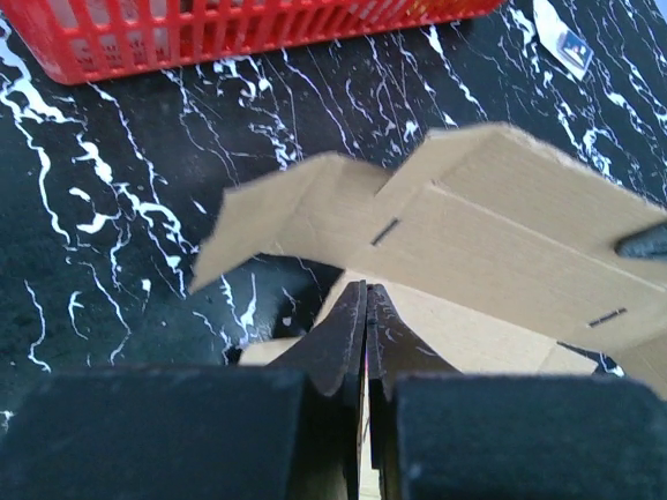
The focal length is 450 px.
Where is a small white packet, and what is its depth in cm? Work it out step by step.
Position in the image: (568, 46)
Opposite edges: (533, 9), (587, 69)
Span in the image = √((587 - 533)² + (69 - 9)²) = 81 px
Actual span ≈ 8.9 cm
Distance from the camera = focal length × actual span / span in the image = 450 × 8.9 / 81 = 49.4 cm
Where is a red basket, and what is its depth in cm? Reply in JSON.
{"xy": [98, 16], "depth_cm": 22.4}
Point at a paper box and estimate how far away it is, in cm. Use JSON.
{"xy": [488, 237], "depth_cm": 24.1}
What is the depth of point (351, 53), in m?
0.376
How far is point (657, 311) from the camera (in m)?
0.292
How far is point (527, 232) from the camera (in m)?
0.235
